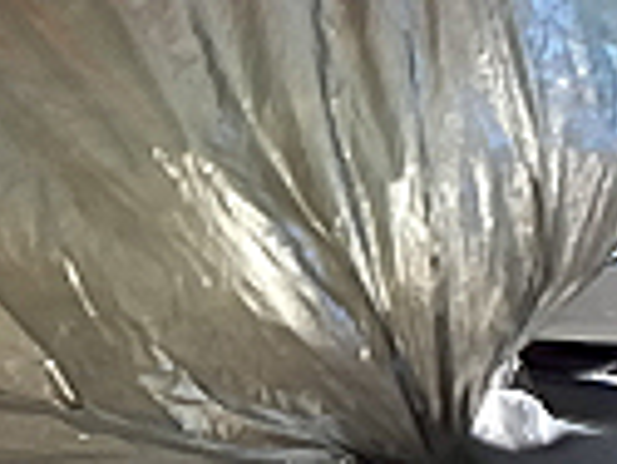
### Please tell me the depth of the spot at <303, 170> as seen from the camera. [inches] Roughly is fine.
5 inches

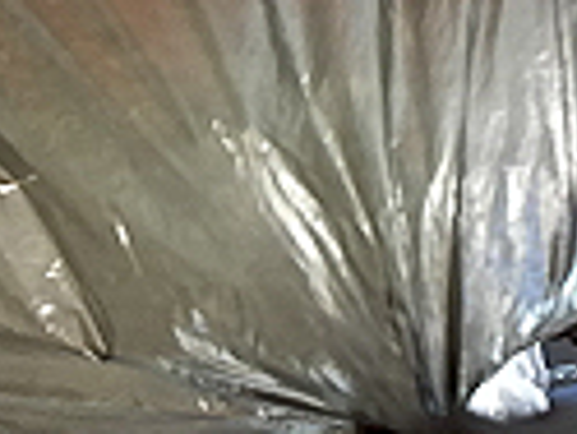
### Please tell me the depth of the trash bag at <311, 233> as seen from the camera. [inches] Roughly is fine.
5 inches

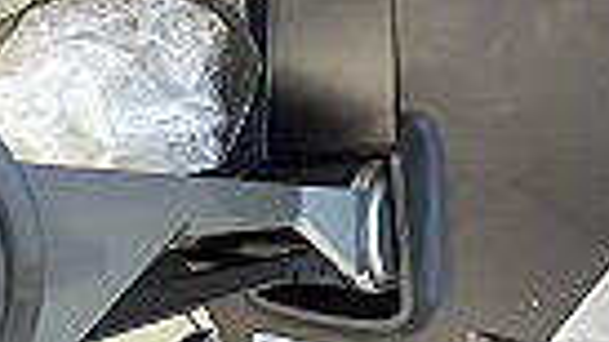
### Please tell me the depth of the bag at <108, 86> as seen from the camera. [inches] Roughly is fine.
11 inches

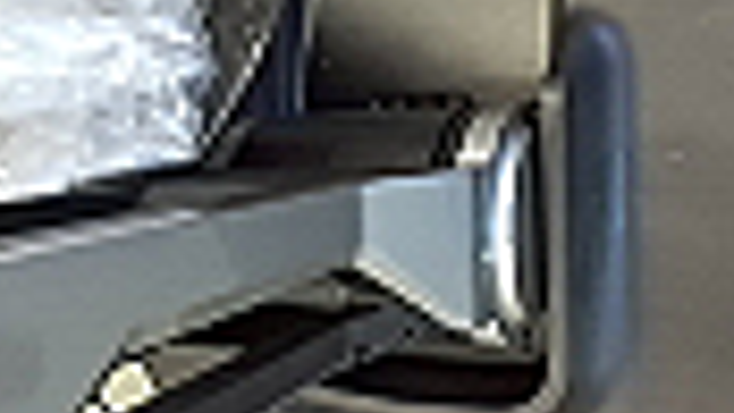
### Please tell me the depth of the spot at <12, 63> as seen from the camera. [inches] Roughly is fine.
10 inches

